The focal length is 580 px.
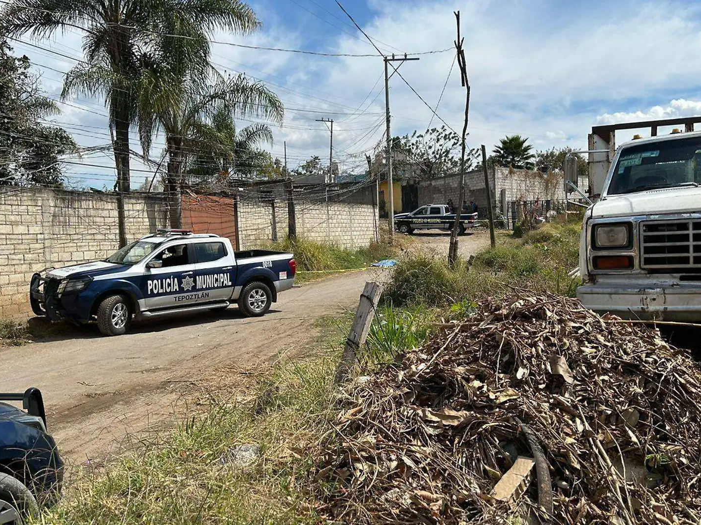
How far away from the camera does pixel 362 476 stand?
2.96 m

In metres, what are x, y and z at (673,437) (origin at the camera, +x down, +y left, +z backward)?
(0.93, -1.72, -3.07)

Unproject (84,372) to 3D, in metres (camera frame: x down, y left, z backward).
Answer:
(1.42, 3.42, -7.63)

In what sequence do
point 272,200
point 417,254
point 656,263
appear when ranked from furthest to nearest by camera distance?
point 272,200
point 417,254
point 656,263

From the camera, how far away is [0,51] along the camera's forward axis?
14.7 meters

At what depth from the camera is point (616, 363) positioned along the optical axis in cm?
338

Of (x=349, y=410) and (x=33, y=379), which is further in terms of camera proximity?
(x=33, y=379)

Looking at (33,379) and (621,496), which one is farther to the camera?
(33,379)

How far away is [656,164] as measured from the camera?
5.69 m

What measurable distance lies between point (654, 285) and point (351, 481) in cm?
290

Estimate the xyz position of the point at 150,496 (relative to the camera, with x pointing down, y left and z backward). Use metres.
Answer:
(1.21, 1.03, -3.05)

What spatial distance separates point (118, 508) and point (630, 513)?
252 cm

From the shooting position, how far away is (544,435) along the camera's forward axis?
297 cm

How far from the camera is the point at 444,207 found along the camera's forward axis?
33.2 meters

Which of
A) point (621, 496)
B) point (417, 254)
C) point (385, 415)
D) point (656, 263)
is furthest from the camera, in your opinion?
point (417, 254)

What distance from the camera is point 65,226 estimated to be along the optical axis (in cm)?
1308

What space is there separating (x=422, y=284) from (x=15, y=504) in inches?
289

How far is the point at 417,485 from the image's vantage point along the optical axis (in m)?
2.87

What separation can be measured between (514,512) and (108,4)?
1550cm

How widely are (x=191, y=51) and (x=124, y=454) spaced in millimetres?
12738

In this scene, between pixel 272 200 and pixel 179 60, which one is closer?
pixel 179 60

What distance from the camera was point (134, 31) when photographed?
1456 cm

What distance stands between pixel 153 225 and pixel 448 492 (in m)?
13.9
